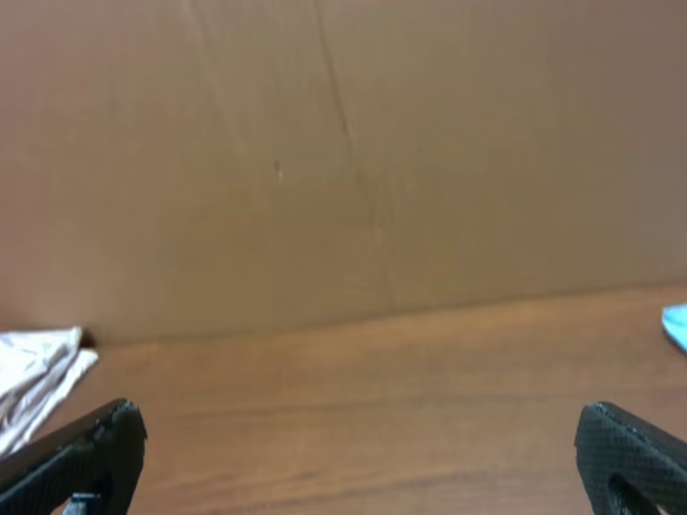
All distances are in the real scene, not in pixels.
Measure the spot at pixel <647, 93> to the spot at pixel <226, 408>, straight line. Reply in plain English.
The spot at pixel <226, 408> lies at a distance from the spot at pixel <647, 93> of about 611 millimeters.

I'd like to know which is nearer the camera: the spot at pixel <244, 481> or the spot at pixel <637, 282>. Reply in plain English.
Of the spot at pixel <244, 481> and the spot at pixel <637, 282>, nearest the camera position is the spot at pixel <244, 481>.

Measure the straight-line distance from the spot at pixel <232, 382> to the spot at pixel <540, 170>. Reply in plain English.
distance from the spot at pixel <232, 382> to the spot at pixel <540, 170> is roughly 487 millimeters

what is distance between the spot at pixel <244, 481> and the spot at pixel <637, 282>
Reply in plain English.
The distance from the spot at pixel <244, 481> to the spot at pixel <637, 282> is 532 millimeters.

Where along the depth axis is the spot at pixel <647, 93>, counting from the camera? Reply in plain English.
From where the picture was taken, the spot at pixel <647, 93> is about 467 millimeters away.

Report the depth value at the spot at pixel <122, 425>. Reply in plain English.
The z-distance from the camera to the spot at pixel <122, 425> is 89 millimeters.

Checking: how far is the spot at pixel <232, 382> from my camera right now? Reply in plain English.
The estimated depth of the spot at pixel <232, 382> from the camera is 652 millimeters.

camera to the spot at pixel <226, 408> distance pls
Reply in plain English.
The camera sees the spot at pixel <226, 408> at a depth of 608 millimeters.

